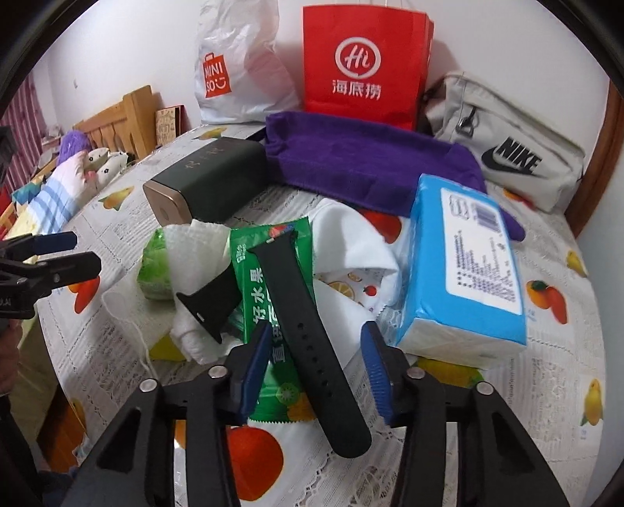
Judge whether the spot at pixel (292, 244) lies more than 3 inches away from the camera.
yes
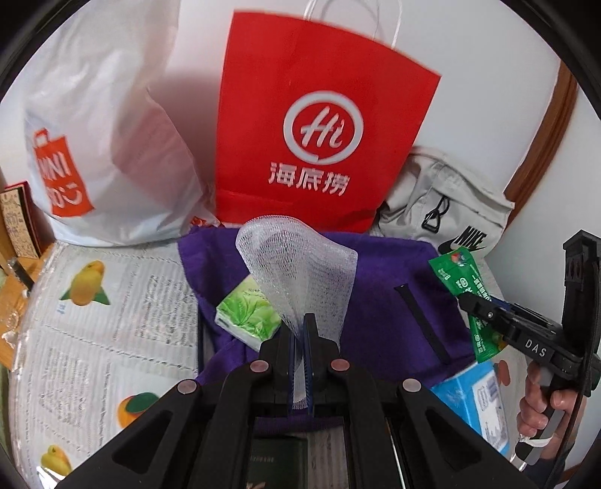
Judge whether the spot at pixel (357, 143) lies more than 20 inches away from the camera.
no
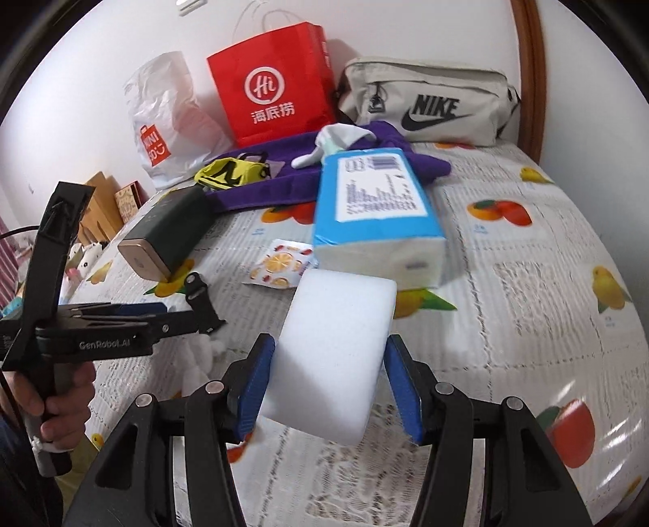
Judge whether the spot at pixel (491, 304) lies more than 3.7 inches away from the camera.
yes
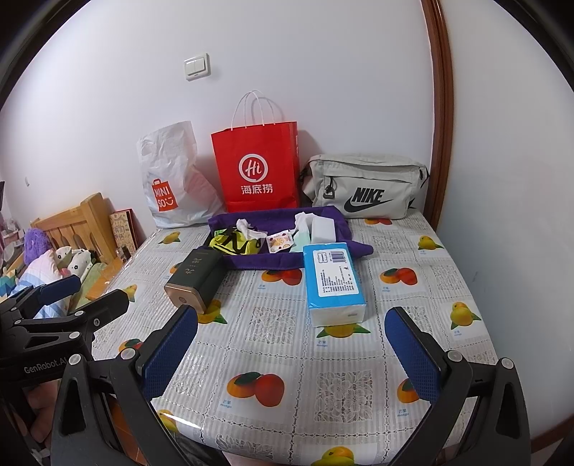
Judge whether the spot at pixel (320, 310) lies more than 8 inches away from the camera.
yes
